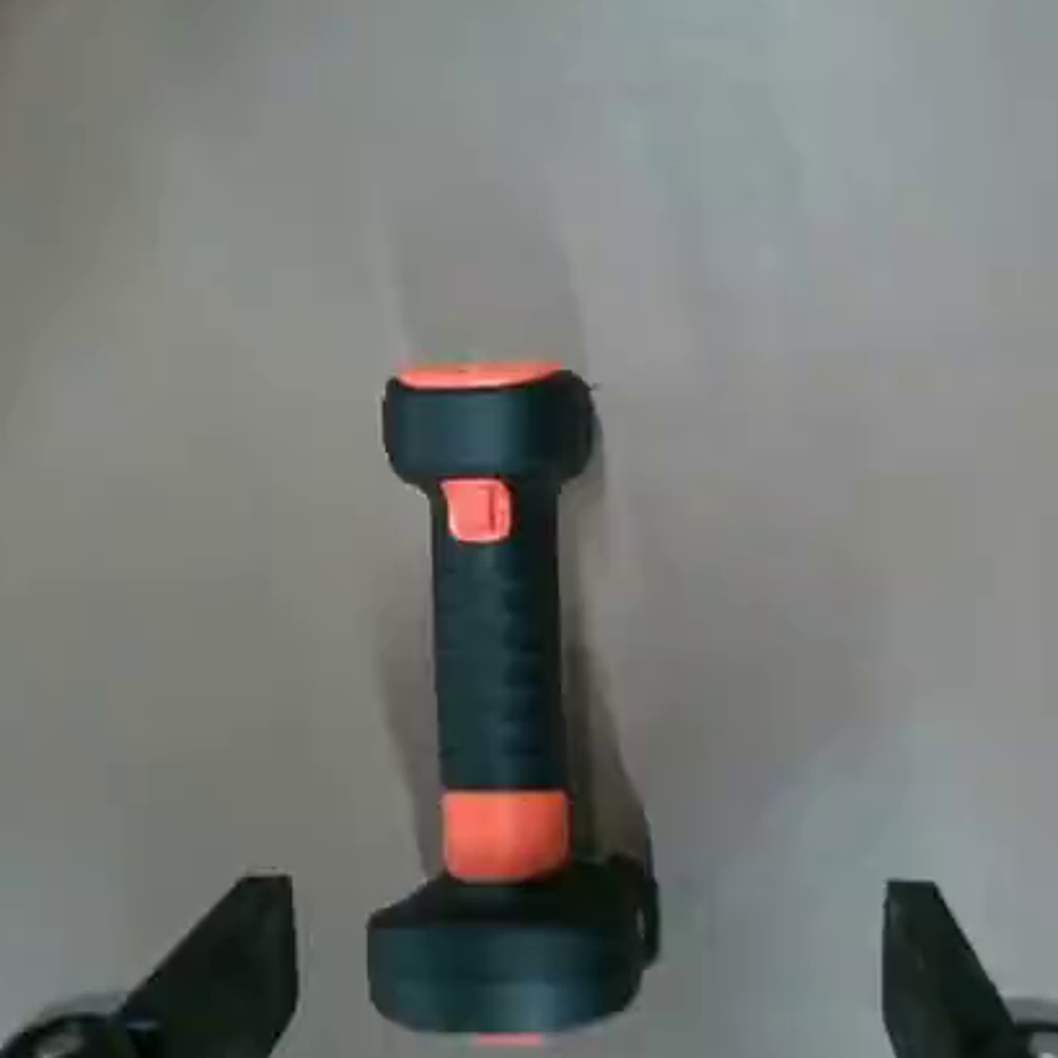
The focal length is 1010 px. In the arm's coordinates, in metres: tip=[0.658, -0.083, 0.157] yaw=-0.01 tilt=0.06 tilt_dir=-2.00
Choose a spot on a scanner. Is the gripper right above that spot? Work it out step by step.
Scanner: pixel (492, 689)
Where the gripper would land: (642, 644)
Gap right in the picture ≈ -0.032 m
Gap up in the picture ≈ 0.007 m, after correcting for the viewing angle (in raw pixels, the point is below the landing spot)
Picture right, in the arm's axes = (cos(yaw), sin(yaw)) = (cos(-0.01), sin(-0.01)) = (1.000, -0.010)
Picture up, in the arm's axes = (-sin(yaw), cos(yaw)) = (0.010, 1.000)
Move = gap right * picture right + gap up * picture up = -0.032 * (1.000, -0.010) + 0.007 * (0.010, 1.000) = (-0.032, 0.007) m
Target = tip + move = (0.658, -0.083) + (-0.032, 0.007) = (0.626, -0.076) m
Length of the move = sqrt((-0.032)^2 + 0.007^2) = 0.033 m
Lined up (within 0.02 m)? 0.033 >= 0.02, so no
